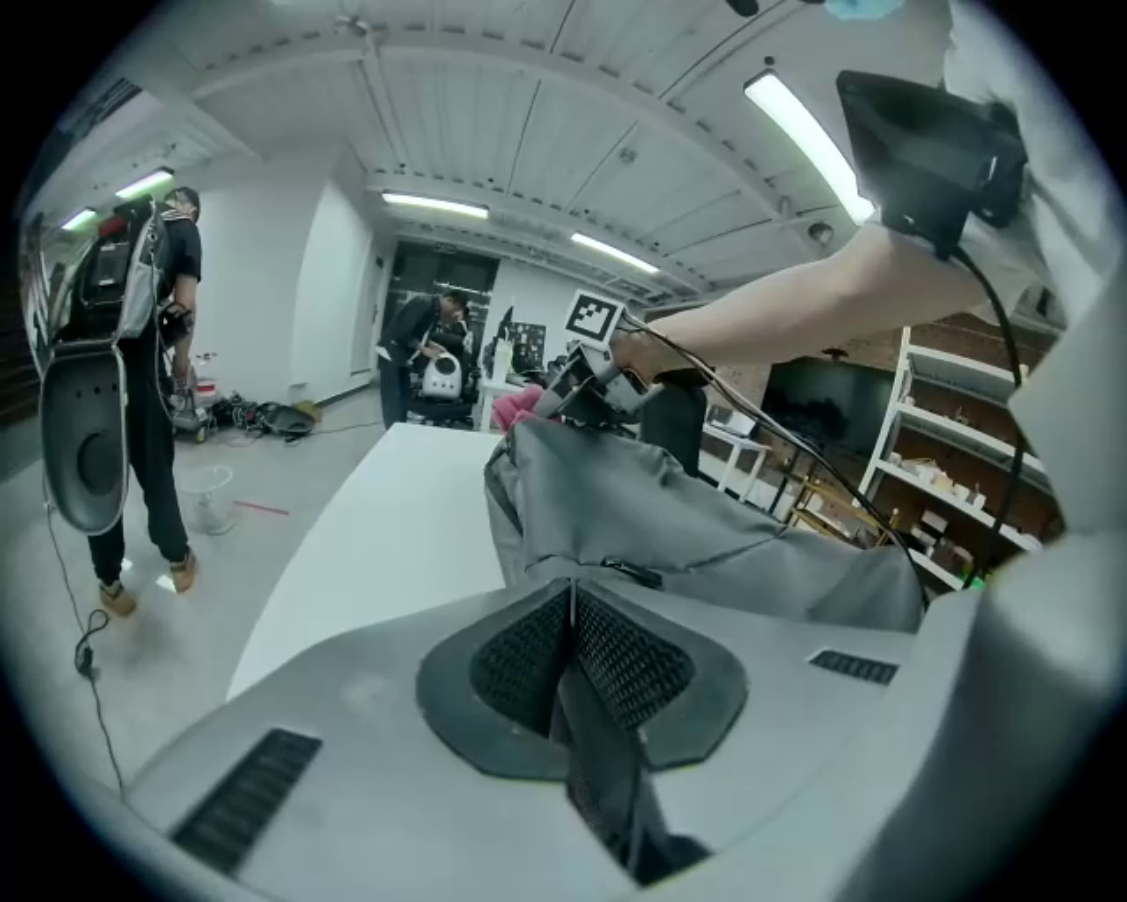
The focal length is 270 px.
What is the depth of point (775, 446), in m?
2.547
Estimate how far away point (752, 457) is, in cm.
279.8
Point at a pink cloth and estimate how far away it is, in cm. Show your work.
Location: (511, 409)
Endpoints: (493, 420), (541, 390)
Apparent size = sqrt((541 - 493)**2 + (420 - 390)**2) = 57 px
Physical size ~ 8.0 cm
Depth = focal length * physical size / apparent size = 270 * 8.0 / 57 = 37.9 cm
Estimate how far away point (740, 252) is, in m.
2.417
